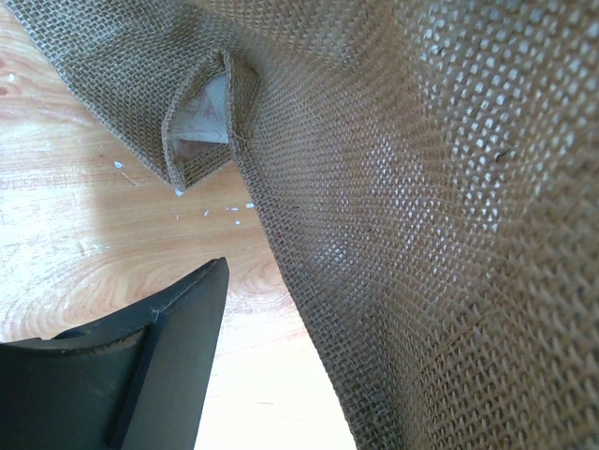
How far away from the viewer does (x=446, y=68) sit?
0.069m

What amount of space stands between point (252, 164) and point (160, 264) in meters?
0.072

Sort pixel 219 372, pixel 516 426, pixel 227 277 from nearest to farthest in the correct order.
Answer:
pixel 516 426
pixel 227 277
pixel 219 372

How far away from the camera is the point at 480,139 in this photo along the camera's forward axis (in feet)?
0.224

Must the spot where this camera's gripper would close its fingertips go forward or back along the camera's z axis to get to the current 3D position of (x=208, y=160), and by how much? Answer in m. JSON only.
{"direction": "forward", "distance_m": 0.031}

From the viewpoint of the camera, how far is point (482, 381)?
0.063 meters

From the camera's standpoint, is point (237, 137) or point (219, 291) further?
point (237, 137)

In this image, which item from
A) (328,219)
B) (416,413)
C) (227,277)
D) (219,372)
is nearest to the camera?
(416,413)

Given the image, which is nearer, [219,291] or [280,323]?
[219,291]

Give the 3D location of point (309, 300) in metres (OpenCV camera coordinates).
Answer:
(0.001, 0.024, 0.122)

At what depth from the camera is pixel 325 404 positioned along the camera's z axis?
24.5 centimetres

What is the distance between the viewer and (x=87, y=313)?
0.170 meters

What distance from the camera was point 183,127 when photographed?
173 mm

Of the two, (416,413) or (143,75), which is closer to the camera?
(416,413)

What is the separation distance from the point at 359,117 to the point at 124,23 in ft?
0.405

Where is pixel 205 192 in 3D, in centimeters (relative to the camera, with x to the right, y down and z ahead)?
(-5.2, -1.9, 19.1)

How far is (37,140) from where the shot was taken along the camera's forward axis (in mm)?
154

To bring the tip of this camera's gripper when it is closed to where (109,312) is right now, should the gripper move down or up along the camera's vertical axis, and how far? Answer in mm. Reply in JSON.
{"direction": "down", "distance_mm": 22}

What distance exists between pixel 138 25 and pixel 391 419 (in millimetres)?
182

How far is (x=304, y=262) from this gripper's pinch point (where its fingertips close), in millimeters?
23

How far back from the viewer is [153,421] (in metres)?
0.081

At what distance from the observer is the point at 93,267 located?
0.169 metres

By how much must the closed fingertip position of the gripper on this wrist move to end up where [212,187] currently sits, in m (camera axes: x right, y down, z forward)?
(-0.048, -0.040, 0.043)

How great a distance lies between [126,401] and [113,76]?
5.71 inches

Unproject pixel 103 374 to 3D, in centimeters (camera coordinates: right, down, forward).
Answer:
(-3.3, 2.4, 6.0)

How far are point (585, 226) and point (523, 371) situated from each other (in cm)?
2.2

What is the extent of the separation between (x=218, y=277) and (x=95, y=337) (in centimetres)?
6.5
